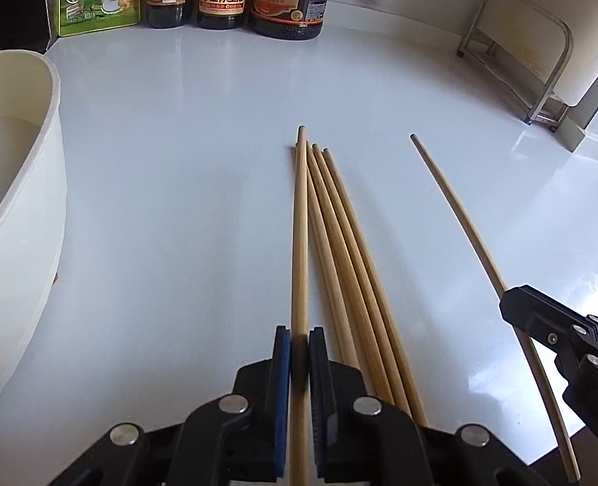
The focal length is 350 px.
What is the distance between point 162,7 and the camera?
347 mm

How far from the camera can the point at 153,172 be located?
21.7 centimetres

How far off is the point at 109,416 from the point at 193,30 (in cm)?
43.8

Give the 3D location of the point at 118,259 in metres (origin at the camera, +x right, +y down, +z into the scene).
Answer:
(-0.099, 0.009, 0.174)

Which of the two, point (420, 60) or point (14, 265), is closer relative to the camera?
point (14, 265)

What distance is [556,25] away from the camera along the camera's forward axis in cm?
31.0

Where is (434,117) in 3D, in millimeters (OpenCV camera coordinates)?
(144, -134, 336)

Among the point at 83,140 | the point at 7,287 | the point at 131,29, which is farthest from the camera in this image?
the point at 131,29

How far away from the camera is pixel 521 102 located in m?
0.412

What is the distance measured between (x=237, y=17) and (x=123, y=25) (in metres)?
0.163

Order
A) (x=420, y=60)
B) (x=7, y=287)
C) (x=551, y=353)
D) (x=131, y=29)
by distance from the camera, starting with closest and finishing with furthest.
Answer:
1. (x=7, y=287)
2. (x=551, y=353)
3. (x=131, y=29)
4. (x=420, y=60)

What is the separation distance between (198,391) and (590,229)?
16.22 inches

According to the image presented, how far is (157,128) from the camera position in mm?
245

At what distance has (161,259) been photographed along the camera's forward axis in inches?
7.08

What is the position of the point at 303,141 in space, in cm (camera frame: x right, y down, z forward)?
(0.3, -7.1, 23.6)

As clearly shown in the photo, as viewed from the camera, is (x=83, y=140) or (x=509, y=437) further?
(x=83, y=140)

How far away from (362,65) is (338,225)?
275 mm

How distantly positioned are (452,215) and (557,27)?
0.371 metres

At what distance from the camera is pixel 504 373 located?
17.4 cm

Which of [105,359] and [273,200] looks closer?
[105,359]

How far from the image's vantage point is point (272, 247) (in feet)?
0.651

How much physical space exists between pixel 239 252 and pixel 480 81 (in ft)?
1.624

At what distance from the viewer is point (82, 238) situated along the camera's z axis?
177 millimetres
